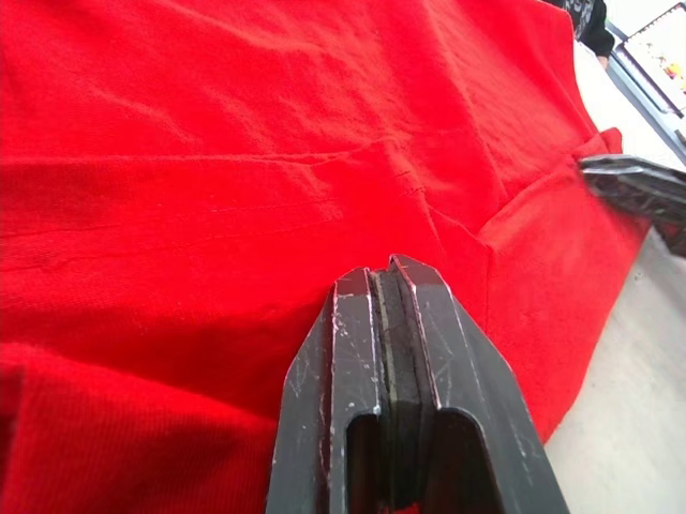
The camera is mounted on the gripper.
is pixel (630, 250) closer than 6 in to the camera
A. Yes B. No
B
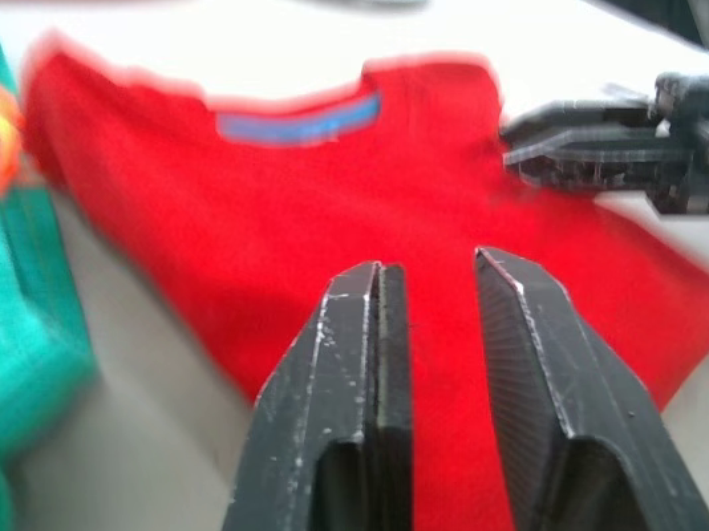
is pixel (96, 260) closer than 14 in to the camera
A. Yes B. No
A
